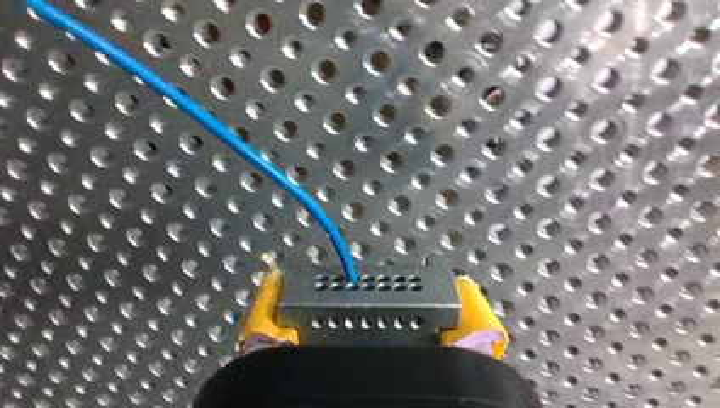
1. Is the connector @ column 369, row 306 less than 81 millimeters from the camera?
No
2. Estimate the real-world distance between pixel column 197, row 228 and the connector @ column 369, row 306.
132 millimeters
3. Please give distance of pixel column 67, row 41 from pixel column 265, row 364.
170 millimeters
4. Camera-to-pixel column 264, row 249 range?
231 millimeters
